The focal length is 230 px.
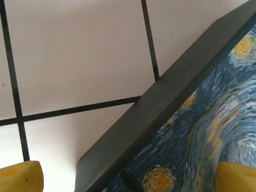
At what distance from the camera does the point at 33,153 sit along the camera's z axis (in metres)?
0.15

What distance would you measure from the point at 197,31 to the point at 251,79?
0.285 ft

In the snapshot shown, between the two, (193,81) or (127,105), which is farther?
(127,105)

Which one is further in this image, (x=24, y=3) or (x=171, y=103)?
(x=24, y=3)

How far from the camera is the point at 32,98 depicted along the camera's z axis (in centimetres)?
15.0

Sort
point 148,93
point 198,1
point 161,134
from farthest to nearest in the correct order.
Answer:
point 198,1, point 148,93, point 161,134

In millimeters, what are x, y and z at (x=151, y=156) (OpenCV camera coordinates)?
(9, 24, 89)

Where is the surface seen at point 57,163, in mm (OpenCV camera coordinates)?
(-48, 46, 152)

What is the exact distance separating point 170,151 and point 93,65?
3.57 inches

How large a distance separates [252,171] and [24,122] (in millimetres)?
132

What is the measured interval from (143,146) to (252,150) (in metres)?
0.05

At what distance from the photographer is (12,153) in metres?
0.15

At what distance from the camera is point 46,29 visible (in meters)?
0.15

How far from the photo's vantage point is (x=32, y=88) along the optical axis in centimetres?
15.0

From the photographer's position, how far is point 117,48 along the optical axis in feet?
0.53

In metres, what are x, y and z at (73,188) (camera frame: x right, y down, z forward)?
(-0.037, 0.063, 0.154)

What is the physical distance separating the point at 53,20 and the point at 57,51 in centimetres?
2.1

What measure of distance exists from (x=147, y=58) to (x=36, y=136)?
95mm

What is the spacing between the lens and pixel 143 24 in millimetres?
167

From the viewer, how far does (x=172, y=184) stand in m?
0.09

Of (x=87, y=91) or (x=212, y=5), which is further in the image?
(x=212, y=5)

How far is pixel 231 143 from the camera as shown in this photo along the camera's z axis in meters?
0.10

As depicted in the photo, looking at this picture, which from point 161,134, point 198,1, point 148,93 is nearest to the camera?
point 161,134
